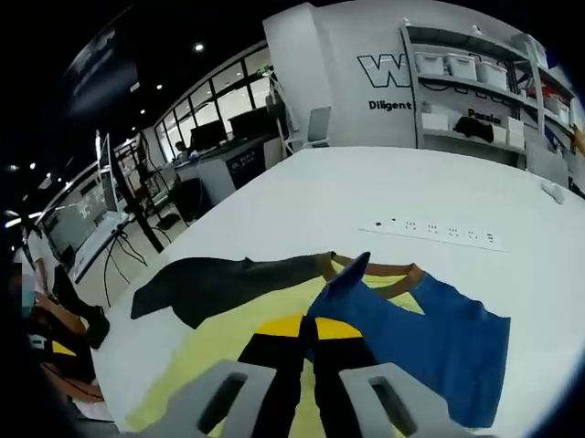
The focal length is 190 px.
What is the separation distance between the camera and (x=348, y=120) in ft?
7.028

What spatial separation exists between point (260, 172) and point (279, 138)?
0.535 m

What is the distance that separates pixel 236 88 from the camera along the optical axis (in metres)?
2.836

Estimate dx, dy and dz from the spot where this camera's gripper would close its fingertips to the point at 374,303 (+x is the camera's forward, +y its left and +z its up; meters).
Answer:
(0.071, -0.070, -0.030)

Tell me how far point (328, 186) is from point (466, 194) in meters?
0.371

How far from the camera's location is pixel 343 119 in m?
2.164

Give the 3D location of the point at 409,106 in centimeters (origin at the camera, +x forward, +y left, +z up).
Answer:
(167.0, -125.3, 144.5)

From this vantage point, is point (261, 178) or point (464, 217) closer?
point (464, 217)

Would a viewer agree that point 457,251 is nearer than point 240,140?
Yes

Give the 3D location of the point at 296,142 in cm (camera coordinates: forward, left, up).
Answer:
(222.5, 8.2, 107.1)

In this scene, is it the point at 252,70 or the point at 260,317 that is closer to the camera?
the point at 260,317

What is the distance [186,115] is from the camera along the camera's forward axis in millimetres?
3672

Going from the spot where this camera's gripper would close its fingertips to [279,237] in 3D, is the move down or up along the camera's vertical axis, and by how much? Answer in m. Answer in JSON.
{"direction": "up", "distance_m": 0.039}

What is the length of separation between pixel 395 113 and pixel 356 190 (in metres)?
2.110

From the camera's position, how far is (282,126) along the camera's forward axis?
220.4 cm

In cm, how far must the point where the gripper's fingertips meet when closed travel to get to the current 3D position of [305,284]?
12.5

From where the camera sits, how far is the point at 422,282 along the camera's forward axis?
0.674 ft

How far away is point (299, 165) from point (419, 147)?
1420mm

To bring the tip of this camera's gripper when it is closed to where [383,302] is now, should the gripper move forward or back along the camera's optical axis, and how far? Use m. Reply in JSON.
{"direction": "forward", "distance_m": 0.071}

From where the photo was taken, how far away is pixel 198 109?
3457mm

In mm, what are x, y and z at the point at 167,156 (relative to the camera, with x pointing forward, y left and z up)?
(4797, 4396, 2357)

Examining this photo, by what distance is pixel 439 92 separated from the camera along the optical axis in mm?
1369

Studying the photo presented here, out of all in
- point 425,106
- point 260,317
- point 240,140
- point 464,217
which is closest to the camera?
point 260,317

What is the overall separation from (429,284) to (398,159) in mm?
543

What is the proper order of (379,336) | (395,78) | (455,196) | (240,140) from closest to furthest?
(379,336)
(455,196)
(395,78)
(240,140)

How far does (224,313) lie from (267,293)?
0.222 ft

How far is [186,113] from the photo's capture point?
3633 mm
